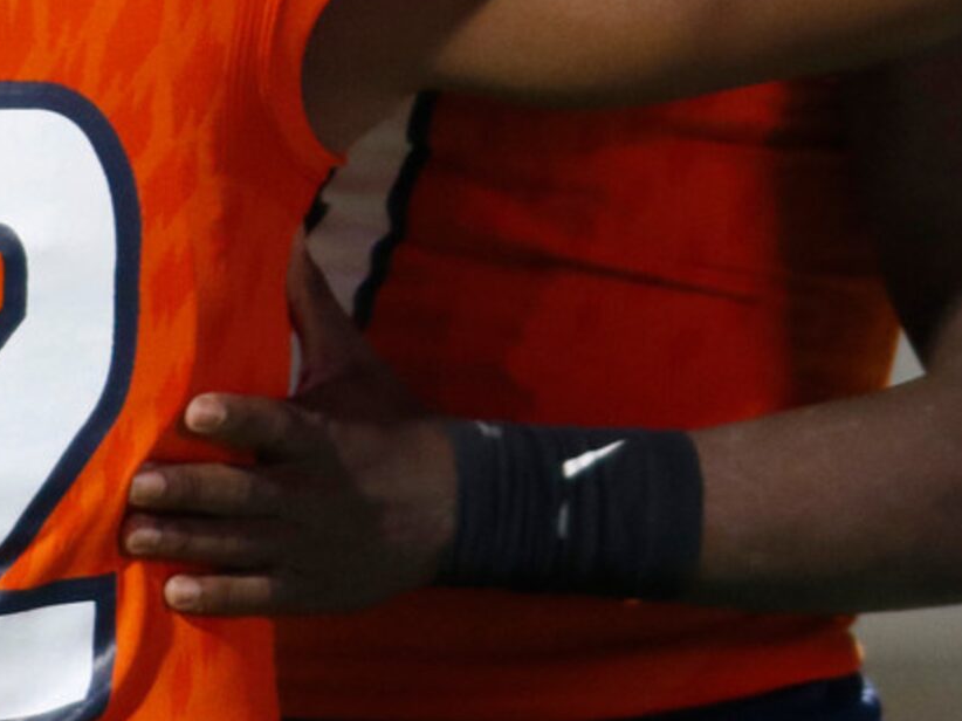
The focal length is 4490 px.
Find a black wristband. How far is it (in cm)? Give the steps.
Location: (574, 510)
Opposite edges: (458, 503), (699, 517)
Apparent size = √((699 - 458)² + (517 - 503)²) = 241 px
Physical size ≈ 9.2 cm
Depth = focal length × physical size / apparent size = 4490 × 9.2 / 241 = 171.4 cm
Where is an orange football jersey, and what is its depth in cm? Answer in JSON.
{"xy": [703, 180], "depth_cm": 179.9}
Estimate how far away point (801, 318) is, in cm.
183.2
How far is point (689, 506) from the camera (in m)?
1.713
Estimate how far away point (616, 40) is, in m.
1.590
